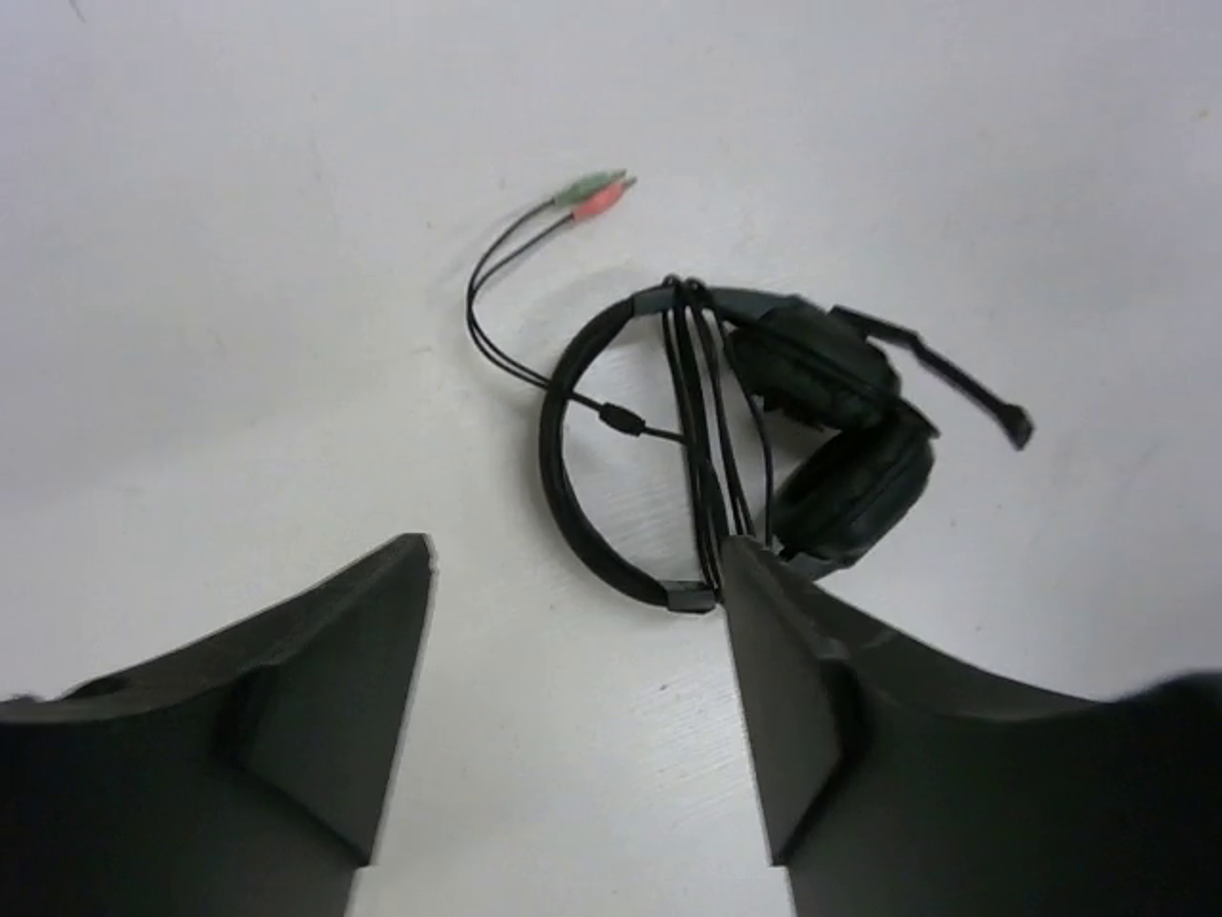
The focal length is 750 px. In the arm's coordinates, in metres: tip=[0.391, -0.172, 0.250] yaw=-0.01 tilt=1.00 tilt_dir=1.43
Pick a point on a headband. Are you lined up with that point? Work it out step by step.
Headband: at (550, 461)
Where the gripper would land if lowered vertically: (511, 547)
Error right in the picture ≈ 0.018 m
Error up in the picture ≈ 0.042 m
Picture right, in the arm's axes = (cos(yaw), sin(yaw)) = (cos(-0.01), sin(-0.01)) = (1.000, -0.010)
Picture up, in the arm's axes = (-sin(yaw), cos(yaw)) = (0.010, 1.000)
Move = error right × picture right + error up × picture up = 0.018 × (1.000, -0.010) + 0.042 × (0.010, 1.000) = (0.018, 0.042) m
New position = tip + move = (0.391, -0.172) + (0.018, 0.042) = (0.409, -0.130) m
Length of the move = √(0.018² + 0.042²) = 0.046 m
Lined up (within 0.02 m)? 0.046 ≥ 0.02, so no
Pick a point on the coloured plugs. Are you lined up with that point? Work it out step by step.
Coloured plugs: at (596, 188)
Where the gripper would land if lowered vertically: (511, 547)
Error right in the picture ≈ 0.044 m
Error up in the picture ≈ 0.192 m
Picture right, in the arm's axes = (cos(yaw), sin(yaw)) = (cos(-0.01), sin(-0.01)) = (1.000, -0.010)
Picture up, in the arm's axes = (-sin(yaw), cos(yaw)) = (0.010, 1.000)
Move = error right × picture right + error up × picture up = 0.044 × (1.000, -0.010) + 0.192 × (0.010, 1.000) = (0.046, 0.192) m
New position = tip + move = (0.391, -0.172) + (0.046, 0.192) = (0.437, 0.020) m
Length of the move = √(0.046² + 0.192²) = 0.197 m
Lined up (within 0.02 m)? 0.197 ≥ 0.02, so no
